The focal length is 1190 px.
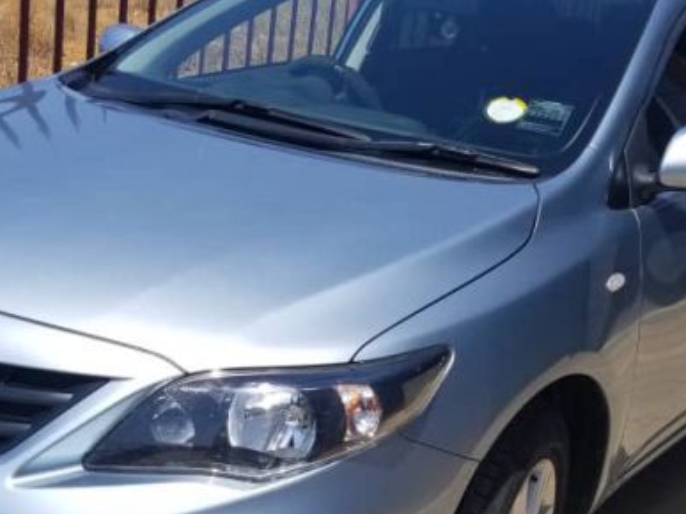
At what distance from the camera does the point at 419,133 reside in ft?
9.61

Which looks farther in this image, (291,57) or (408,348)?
(291,57)

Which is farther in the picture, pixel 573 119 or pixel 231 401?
pixel 573 119

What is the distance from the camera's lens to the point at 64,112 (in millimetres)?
3044

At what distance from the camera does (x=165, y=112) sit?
3.05m

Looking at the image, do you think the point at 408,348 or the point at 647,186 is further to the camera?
the point at 647,186

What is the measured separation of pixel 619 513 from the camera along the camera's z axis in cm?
372

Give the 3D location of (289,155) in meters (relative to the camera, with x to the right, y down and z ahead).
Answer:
(-0.12, -0.24, 2.76)

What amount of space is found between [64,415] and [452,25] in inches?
70.7

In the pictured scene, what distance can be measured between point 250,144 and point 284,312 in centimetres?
83

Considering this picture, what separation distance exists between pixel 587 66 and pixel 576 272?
72cm

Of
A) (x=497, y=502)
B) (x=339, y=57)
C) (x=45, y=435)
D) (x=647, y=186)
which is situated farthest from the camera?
(x=339, y=57)

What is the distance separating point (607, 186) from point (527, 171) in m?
0.21

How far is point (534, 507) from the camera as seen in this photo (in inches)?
100

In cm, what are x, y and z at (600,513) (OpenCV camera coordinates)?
(80, 80, 370)

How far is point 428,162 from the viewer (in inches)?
108

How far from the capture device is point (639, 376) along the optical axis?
288cm

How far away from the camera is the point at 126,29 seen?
12.9 feet

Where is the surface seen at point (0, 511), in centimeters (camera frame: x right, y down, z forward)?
(-55, 41, 193)

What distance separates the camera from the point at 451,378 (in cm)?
215

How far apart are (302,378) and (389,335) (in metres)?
0.19

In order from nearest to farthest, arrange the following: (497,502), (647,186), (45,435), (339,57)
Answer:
(45,435), (497,502), (647,186), (339,57)

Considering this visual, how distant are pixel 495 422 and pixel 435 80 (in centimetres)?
118
